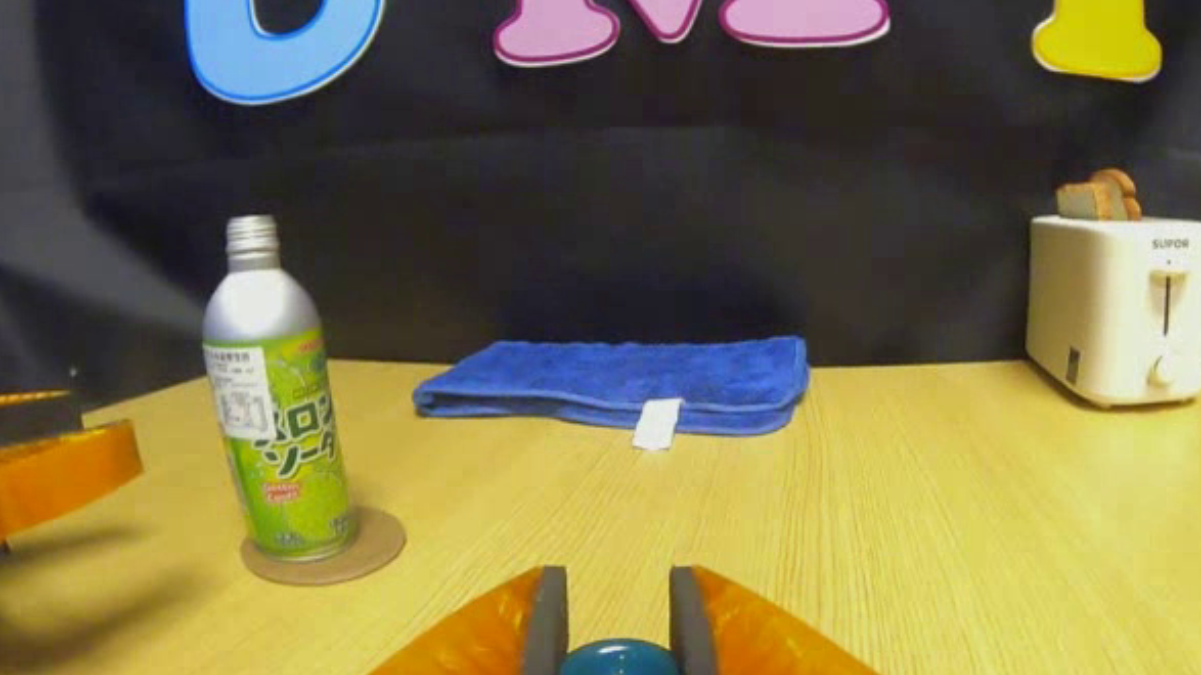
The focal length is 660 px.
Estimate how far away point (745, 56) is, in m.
0.571
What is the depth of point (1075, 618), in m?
0.192
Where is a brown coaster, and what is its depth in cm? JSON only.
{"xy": [377, 532], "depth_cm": 32.9}
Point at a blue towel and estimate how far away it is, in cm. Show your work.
Pixel: (522, 379)
Endpoints: (416, 391), (804, 385)
Size in pixels = sqrt((804 - 416)^2 + (391 - 385)^2) = 388 px
Physical size: about 35.6 cm
Distance = focal length * physical size / size in pixels = 660 * 35.6 / 388 = 60.6 cm
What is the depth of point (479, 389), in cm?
59.5
